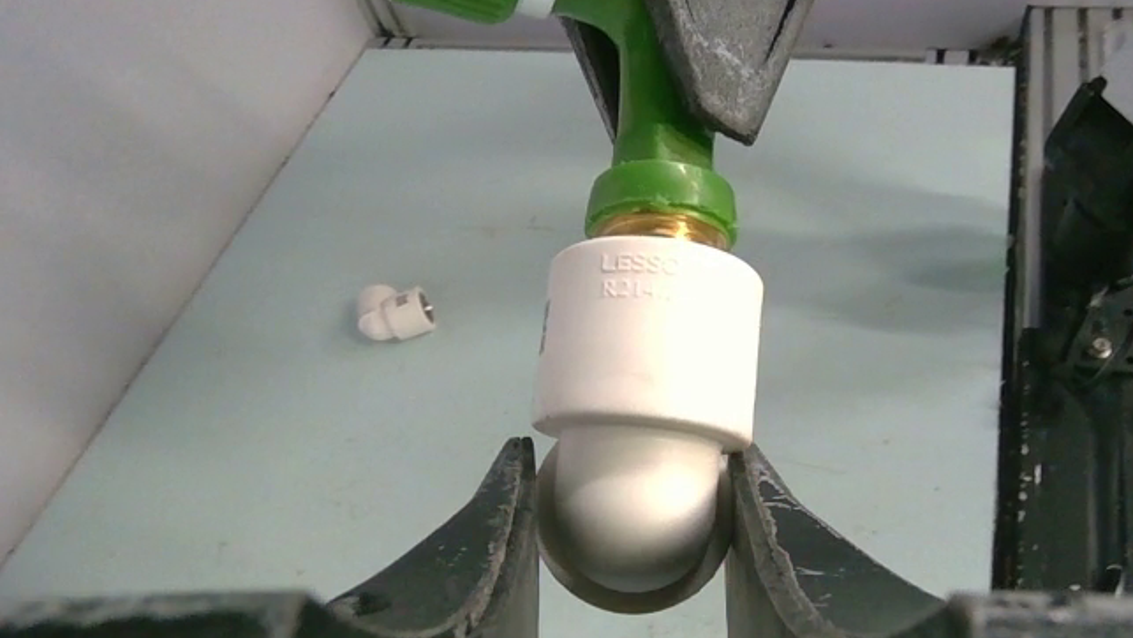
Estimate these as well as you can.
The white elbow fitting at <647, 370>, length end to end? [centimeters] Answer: 6.0 cm or so.
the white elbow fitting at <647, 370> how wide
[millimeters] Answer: Around 35 mm, I'd say.
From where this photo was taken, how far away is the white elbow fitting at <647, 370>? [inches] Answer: I'd say 4.6 in.
